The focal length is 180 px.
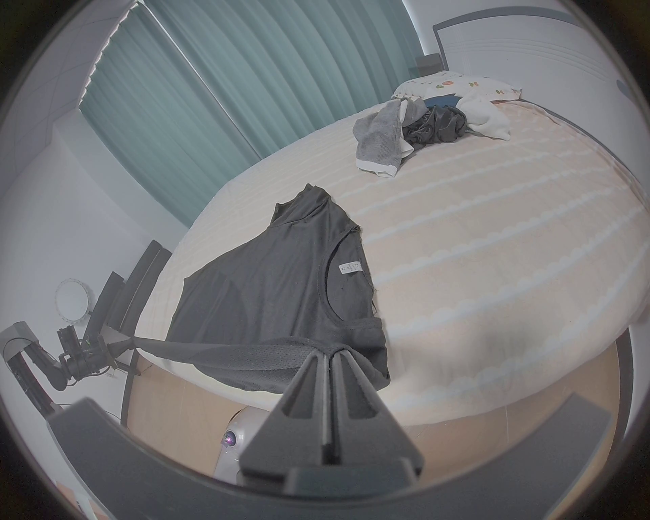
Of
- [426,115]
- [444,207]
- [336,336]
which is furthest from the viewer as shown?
[426,115]

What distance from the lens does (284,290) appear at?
11.47 inches

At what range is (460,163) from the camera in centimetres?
28.7

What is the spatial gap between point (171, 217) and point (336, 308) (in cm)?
292.6

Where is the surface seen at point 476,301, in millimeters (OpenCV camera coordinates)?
(169, 47, 156)

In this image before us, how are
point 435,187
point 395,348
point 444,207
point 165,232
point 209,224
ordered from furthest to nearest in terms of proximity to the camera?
point 165,232, point 209,224, point 435,187, point 444,207, point 395,348

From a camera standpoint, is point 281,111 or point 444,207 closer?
point 444,207

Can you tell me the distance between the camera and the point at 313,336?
220 millimetres

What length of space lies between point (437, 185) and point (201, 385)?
600 mm

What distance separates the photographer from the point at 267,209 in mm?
537

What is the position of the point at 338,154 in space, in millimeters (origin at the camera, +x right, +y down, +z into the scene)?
(49, -372, 565)

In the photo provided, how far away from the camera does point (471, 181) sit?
0.25 metres

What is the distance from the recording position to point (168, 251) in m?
1.86

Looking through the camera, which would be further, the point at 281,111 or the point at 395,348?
the point at 281,111

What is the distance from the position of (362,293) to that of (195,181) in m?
2.35

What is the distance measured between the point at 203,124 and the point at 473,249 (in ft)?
6.91

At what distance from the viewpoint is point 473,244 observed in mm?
192

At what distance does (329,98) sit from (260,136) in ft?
2.27

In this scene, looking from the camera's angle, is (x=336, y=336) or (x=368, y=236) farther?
(x=368, y=236)

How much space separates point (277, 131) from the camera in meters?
1.32

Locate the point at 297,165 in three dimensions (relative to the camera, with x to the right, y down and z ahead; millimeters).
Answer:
(-117, -403, 691)

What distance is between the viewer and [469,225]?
20.9 cm

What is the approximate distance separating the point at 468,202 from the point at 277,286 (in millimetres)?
358
